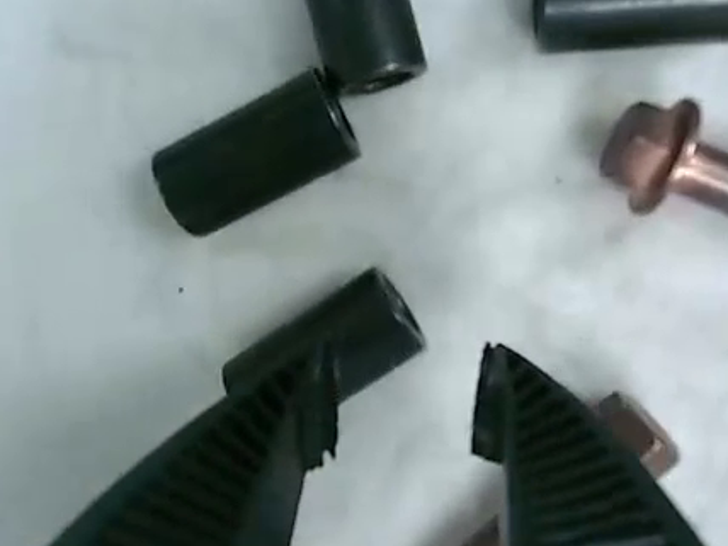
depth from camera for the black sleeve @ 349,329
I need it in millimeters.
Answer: 132
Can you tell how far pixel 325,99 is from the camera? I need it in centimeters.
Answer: 12.8
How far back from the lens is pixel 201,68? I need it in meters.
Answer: 0.145
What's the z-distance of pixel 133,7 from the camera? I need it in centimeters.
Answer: 14.6
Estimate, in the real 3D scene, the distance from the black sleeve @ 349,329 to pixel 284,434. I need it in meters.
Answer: 0.031
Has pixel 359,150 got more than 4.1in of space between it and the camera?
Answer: yes
